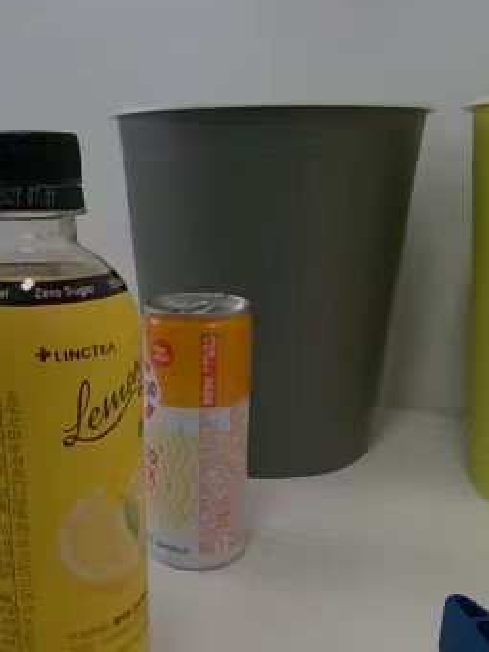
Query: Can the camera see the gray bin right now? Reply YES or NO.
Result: YES
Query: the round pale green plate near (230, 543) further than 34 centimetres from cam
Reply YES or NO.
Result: not in this picture
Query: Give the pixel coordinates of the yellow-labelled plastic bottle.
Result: (54, 484)
